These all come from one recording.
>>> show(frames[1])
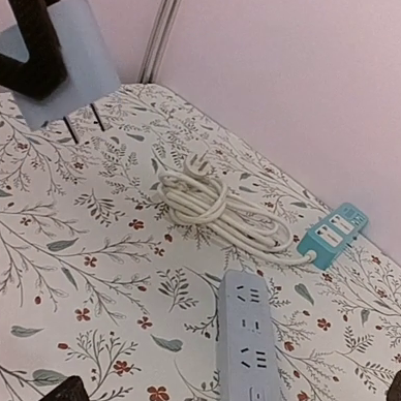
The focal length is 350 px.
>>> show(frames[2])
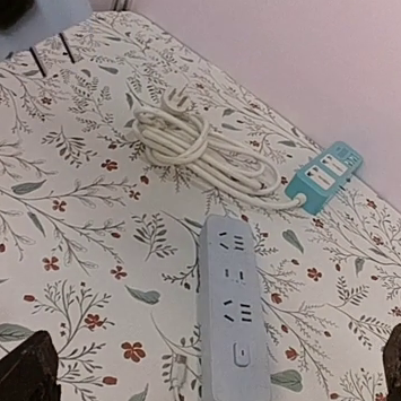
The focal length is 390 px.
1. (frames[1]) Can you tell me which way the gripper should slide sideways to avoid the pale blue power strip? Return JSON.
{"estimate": "left"}
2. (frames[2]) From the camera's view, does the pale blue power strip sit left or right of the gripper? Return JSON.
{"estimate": "right"}
